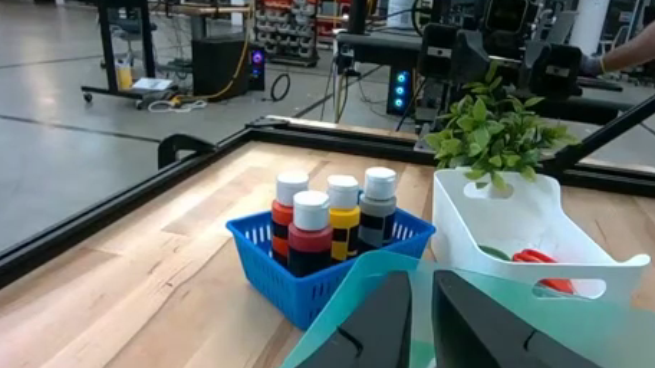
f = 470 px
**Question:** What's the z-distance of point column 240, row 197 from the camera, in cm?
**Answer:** The depth is 60.3 centimetres.

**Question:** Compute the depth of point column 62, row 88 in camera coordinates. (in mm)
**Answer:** The depth is 4760 millimetres.

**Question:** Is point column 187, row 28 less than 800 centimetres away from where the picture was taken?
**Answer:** Yes.

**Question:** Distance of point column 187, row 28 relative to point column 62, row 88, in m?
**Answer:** 1.479 metres

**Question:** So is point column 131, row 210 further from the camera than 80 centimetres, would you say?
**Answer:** No.

